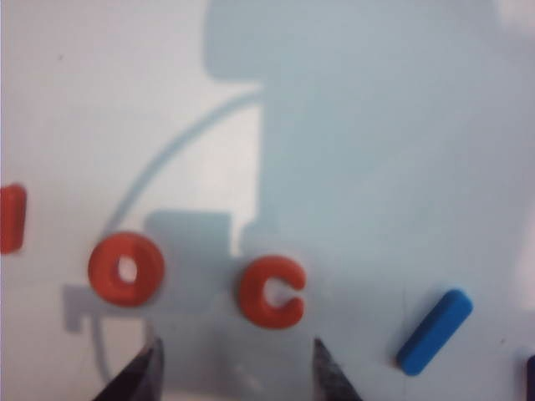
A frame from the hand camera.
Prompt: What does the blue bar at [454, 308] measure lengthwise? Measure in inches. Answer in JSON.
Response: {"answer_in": 1.3}

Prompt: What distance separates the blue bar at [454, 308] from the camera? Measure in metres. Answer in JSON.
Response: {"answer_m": 0.120}

